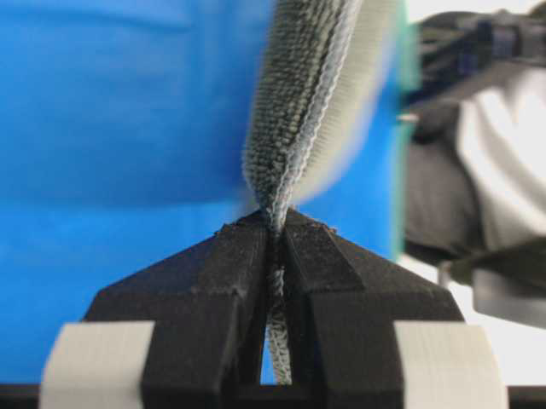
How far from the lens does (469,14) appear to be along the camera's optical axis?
2.104 feet

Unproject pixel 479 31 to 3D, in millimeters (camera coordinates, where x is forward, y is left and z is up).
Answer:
(639, -256, 200)

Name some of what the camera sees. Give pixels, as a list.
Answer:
- towel [299,102]

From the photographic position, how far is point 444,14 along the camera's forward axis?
654 mm

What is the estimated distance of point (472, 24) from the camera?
0.639 meters

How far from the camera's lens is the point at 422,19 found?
0.654 metres

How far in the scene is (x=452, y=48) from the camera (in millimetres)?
647

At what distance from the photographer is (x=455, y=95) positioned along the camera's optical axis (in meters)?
0.651

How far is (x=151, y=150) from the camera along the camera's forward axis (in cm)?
50.2

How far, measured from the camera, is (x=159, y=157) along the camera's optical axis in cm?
50.4

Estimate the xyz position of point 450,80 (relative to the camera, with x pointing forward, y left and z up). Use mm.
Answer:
(649, -225, 145)
